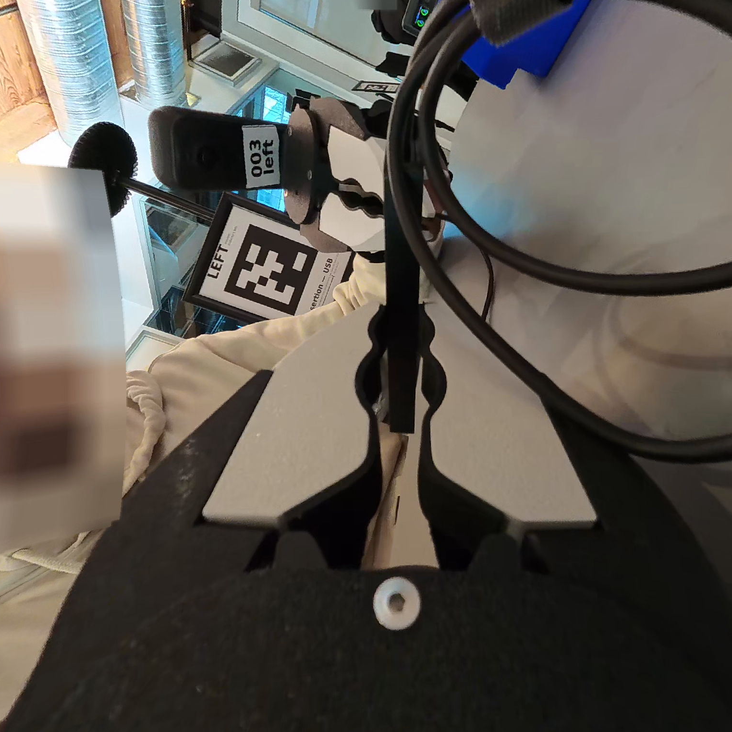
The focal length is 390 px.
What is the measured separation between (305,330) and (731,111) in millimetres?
489

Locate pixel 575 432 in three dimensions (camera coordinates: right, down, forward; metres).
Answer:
(0.043, 0.013, 0.076)

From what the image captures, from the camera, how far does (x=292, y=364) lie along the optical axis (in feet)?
0.324

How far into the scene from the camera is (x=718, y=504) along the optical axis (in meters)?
0.086

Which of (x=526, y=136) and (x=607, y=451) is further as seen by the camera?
(x=526, y=136)

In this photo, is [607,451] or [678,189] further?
[678,189]

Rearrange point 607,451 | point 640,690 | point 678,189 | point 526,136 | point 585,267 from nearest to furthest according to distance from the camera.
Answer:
point 640,690, point 607,451, point 678,189, point 585,267, point 526,136

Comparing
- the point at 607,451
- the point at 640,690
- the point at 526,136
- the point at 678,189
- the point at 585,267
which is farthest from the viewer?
the point at 526,136

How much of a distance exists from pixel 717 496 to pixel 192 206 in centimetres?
195.8

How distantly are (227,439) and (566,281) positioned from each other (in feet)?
0.243

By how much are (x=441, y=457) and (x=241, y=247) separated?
2.721 feet

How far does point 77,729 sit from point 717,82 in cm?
21.8

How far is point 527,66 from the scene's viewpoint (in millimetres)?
283

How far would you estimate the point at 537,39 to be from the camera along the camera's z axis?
26.8 centimetres

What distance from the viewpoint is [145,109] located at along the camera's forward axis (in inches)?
131.10

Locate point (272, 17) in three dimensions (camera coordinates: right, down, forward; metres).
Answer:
(-1.014, -3.862, 4.086)

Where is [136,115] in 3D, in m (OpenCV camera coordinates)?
(-1.898, -2.117, 3.281)

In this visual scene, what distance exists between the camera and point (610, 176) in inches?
6.42

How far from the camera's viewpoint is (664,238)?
0.404ft

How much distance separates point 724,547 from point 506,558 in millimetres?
66

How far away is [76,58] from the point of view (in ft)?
7.955

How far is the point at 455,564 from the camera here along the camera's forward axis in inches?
7.63

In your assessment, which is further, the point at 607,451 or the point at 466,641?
the point at 607,451
